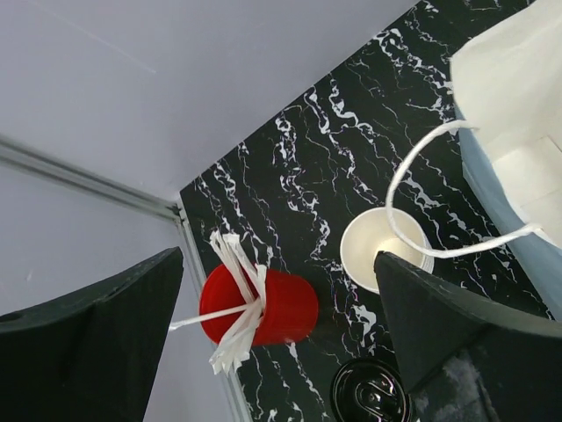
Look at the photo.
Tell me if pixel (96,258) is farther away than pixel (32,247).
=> yes
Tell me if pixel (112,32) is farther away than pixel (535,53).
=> yes
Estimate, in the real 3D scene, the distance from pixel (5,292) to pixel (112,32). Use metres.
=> 0.348
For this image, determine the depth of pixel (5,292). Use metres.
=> 0.405
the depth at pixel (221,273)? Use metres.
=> 0.453
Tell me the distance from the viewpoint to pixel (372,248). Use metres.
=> 0.417
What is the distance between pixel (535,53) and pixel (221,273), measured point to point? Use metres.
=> 0.400
